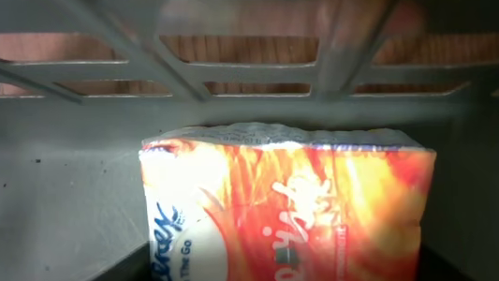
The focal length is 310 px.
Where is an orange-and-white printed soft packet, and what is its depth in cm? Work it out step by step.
Pixel: (285, 205)
Opposite edges: (149, 215), (420, 215)
Size in pixels = 420 - 149 = 271 px
True size: about 6.1 cm
Distance = focal length * true size / size in pixels = 310 * 6.1 / 271 = 7.0 cm
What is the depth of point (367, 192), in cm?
6.7
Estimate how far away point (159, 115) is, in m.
0.105
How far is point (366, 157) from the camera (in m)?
0.066
